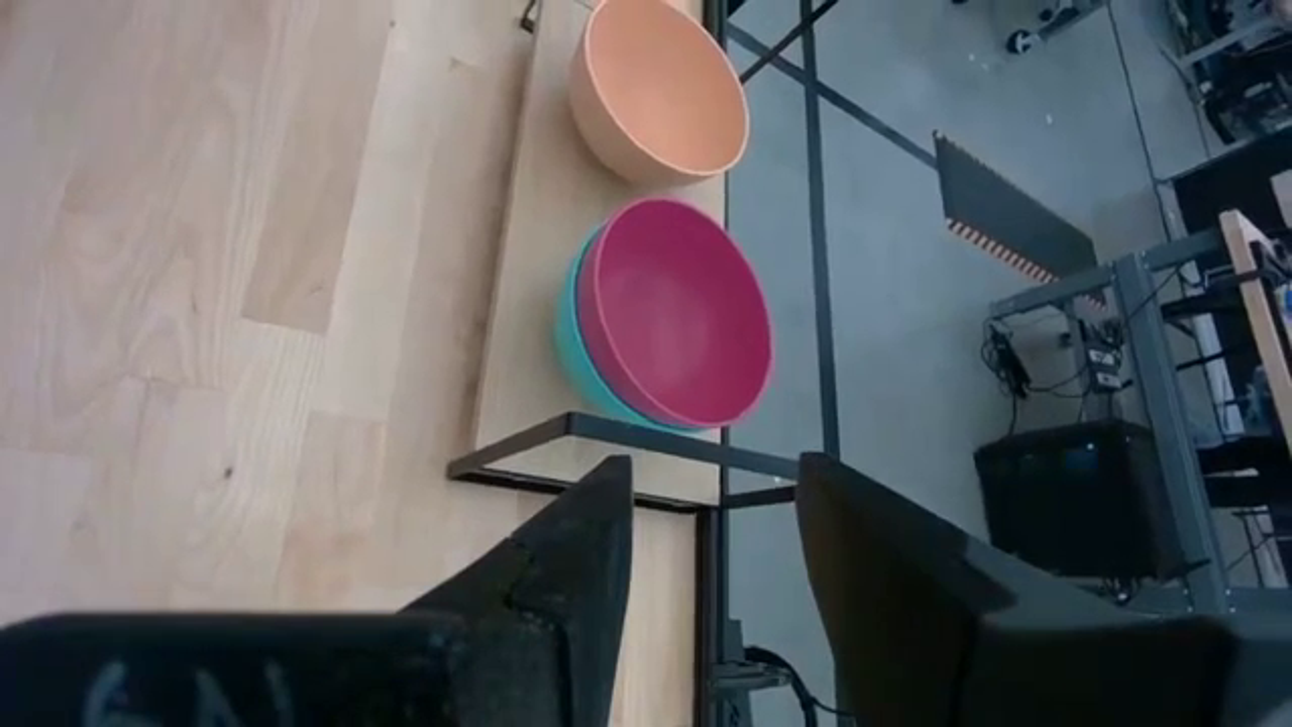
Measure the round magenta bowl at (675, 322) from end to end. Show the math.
Real span ~ 14.7 cm
Opposite edges: (635, 202), (709, 427)
Span in pixels = sqrt((709 - 635)**2 + (427 - 202)**2) = 237 px
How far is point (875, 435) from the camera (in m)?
2.064
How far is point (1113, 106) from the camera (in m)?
4.369
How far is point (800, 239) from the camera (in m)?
2.116
